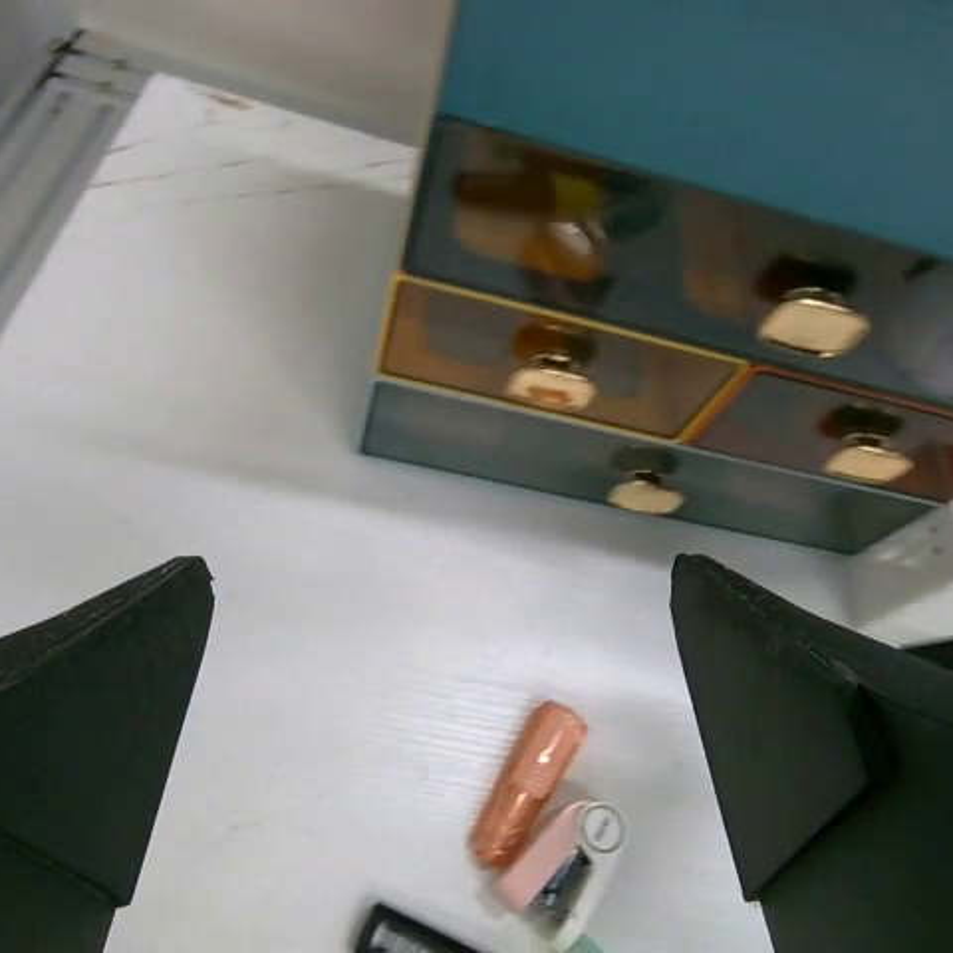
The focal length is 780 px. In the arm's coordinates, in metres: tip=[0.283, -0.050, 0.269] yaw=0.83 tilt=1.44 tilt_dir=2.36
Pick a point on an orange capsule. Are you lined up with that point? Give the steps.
Orange capsule: pixel (529, 781)
Going straight down, the gripper lands at: (321, 802)
Offset right in the picture ≈ 0.098 m
Offset up in the picture ≈ 0.011 m
Picture right, in the arm's axes = (cos(yaw), sin(yaw)) = (cos(0.83), sin(0.83)) = (0.675, 0.738)
Picture up, in the arm's axes = (-sin(yaw), cos(yaw)) = (-0.738, 0.675)
Move = offset right × picture right + offset up × picture up = 0.098 × (0.675, 0.738) + 0.011 × (-0.738, 0.675) = (0.058, 0.080) m
Target = tip + move = (0.283, -0.050) + (0.058, 0.080) = (0.341, 0.030) m
Distance to move = √(0.058² + 0.080²) = 0.099 m
Lined up (within 0.02 m)? 0.099 ≥ 0.02, so no
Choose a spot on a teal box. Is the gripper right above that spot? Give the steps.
Teal box: pixel (739, 100)
Going straight down, the gripper lands at: (321, 802)
Offset right in the picture ≈ 0.123 m
Offset up in the picture ≈ 0.223 m
Picture right, in the arm's axes = (cos(yaw), sin(yaw)) = (cos(0.83), sin(0.83)) = (0.675, 0.738)
Picture up, in the arm's axes = (-sin(yaw), cos(yaw)) = (-0.738, 0.675)
Move = offset right × picture right + offset up × picture up = 0.123 × (0.675, 0.738) + 0.223 × (-0.738, 0.675) = (-0.082, 0.241) m
Target = tip + move = (0.283, -0.050) + (-0.082, 0.241) = (0.201, 0.191) m
Distance to move = √((-0.082)² + 0.241²) = 0.255 m
Lined up (within 0.02 m)? 0.255 ≥ 0.02, so no
